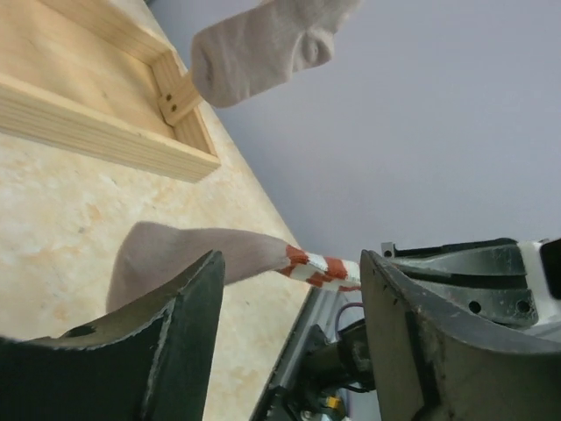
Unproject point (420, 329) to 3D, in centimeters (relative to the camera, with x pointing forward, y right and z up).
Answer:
(7.7, 2.9, -2.5)

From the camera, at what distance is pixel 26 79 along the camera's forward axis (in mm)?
386

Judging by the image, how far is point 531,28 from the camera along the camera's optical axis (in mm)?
645

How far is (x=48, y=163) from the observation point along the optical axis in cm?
36.4

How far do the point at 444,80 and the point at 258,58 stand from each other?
0.467 metres

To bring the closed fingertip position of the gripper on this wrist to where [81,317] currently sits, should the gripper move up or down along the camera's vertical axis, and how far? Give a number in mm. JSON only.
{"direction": "down", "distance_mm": 69}

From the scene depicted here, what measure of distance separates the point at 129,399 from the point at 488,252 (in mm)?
248

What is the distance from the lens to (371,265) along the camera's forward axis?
0.126 m

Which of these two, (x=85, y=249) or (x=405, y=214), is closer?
(x=85, y=249)

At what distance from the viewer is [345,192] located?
801 millimetres

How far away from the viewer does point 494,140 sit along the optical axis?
700 millimetres

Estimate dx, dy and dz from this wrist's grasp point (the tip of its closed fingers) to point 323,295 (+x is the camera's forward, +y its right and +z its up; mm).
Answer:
(606, 83, -150)

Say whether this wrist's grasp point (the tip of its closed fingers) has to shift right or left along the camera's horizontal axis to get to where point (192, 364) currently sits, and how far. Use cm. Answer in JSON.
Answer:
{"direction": "left", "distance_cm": 2.8}

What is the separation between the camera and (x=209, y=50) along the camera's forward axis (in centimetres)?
38.9

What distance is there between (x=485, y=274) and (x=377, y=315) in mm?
166

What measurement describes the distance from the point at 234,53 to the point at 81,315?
0.923 feet

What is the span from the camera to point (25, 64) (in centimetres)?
39.7

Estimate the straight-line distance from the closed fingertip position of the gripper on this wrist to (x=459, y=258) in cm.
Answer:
14.8

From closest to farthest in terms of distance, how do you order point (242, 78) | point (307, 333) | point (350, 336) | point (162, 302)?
point (162, 302) → point (242, 78) → point (350, 336) → point (307, 333)

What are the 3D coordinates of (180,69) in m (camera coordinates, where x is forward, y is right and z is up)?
(0.598, -0.158, 0.221)

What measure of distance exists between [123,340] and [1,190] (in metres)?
0.320

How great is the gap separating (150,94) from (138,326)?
56.7 centimetres

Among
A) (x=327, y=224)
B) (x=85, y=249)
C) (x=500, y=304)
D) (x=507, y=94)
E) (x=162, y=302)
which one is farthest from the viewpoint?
(x=327, y=224)

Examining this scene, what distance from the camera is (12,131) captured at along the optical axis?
0.342m

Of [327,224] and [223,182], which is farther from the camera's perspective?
[327,224]

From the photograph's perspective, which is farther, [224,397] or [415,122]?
[415,122]

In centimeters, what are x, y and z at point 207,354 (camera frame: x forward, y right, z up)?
(11.9, -2.3, -4.5)
